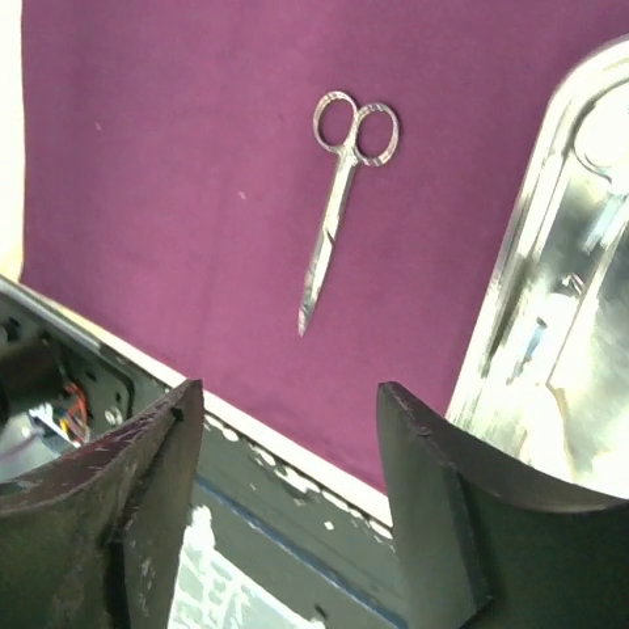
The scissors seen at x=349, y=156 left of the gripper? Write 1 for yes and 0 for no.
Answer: 0
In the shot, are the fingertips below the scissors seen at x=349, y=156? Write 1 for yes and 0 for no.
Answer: 1
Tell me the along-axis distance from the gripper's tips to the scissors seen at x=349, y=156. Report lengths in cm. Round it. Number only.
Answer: 16
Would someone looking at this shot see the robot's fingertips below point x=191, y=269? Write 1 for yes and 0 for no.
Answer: 1
